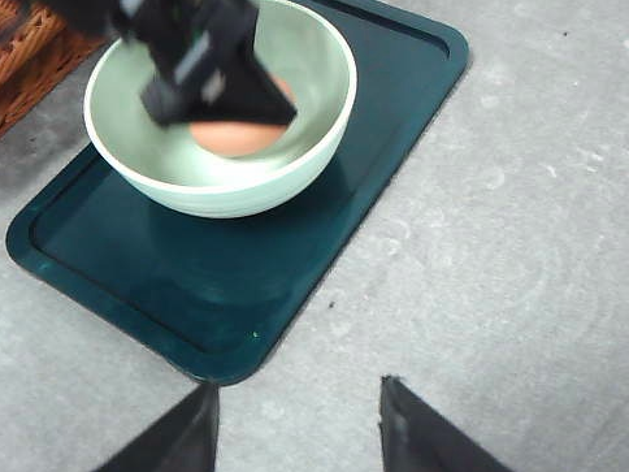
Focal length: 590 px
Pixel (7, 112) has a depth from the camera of 14.0 in.
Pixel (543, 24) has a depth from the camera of 15.5 in.
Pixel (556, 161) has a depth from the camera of 13.2 in.
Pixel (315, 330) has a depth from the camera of 11.4 in.
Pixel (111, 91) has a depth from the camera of 11.6 in.
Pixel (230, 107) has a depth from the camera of 11.4 in.
